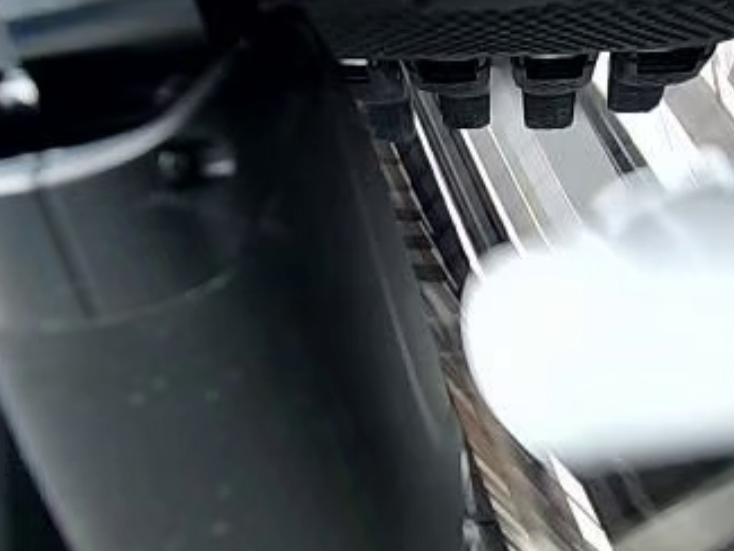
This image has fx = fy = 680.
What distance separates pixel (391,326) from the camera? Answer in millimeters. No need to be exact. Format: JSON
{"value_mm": 67}
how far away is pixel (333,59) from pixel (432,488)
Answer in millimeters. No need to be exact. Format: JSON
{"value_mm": 44}
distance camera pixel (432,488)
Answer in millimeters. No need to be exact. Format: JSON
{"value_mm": 71}
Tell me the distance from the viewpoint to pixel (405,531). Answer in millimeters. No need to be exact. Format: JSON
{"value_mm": 68}
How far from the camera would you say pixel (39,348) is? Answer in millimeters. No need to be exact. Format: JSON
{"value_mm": 53}
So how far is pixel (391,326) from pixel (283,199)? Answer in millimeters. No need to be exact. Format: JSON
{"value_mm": 18}
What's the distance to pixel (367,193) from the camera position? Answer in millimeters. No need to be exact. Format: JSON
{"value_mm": 65}
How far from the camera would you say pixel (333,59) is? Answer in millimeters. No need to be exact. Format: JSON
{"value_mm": 64}
